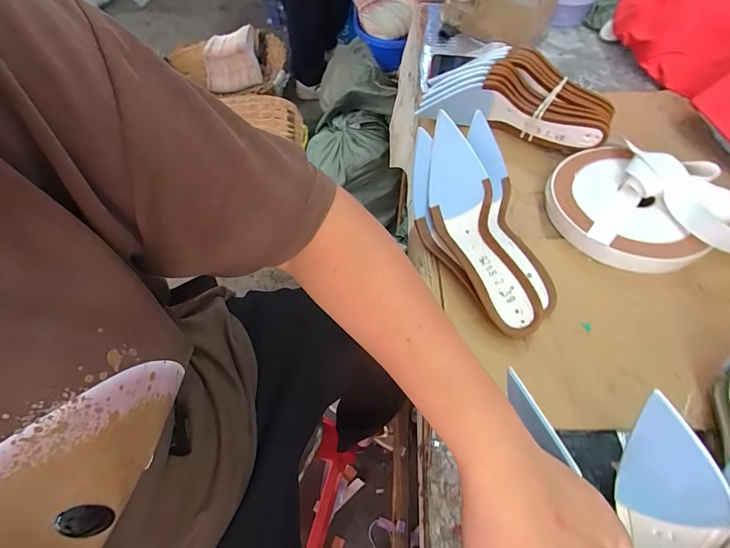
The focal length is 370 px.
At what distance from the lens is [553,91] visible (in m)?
0.501

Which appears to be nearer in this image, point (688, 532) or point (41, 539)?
point (41, 539)

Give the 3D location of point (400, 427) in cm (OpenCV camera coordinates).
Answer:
(8.7, 37.1, 89.8)

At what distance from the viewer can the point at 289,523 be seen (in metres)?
0.495

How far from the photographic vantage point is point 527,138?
53.0cm

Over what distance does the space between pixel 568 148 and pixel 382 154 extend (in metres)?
0.670

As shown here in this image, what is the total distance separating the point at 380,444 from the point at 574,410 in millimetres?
733

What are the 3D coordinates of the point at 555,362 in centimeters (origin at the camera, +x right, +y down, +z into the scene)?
(19.0, 8.8, 37.1)

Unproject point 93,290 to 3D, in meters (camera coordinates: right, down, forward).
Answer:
(-0.144, 0.008, 0.196)

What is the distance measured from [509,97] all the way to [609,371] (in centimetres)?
37.4

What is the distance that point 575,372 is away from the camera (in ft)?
1.201

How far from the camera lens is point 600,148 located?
492 mm

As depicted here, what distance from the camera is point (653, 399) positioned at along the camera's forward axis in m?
0.265

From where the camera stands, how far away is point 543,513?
21.9 cm

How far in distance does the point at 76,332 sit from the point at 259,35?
2.103 meters

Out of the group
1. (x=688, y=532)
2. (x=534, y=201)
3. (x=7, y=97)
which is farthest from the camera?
(x=534, y=201)

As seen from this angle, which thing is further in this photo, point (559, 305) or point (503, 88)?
point (503, 88)

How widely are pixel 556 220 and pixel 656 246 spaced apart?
0.104 metres

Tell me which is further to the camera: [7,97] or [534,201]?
[534,201]

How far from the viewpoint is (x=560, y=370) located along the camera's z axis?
1.206ft

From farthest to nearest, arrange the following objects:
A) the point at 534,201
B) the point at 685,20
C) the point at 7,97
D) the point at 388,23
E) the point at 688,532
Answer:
the point at 388,23
the point at 685,20
the point at 534,201
the point at 688,532
the point at 7,97

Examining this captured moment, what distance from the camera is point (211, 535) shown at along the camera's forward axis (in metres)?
0.357

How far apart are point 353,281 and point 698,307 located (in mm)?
386
